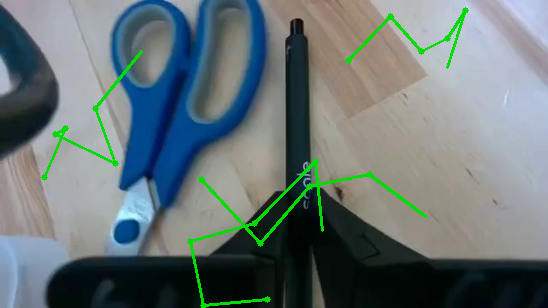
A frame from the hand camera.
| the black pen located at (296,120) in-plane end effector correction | Left 3mm and up 35mm |
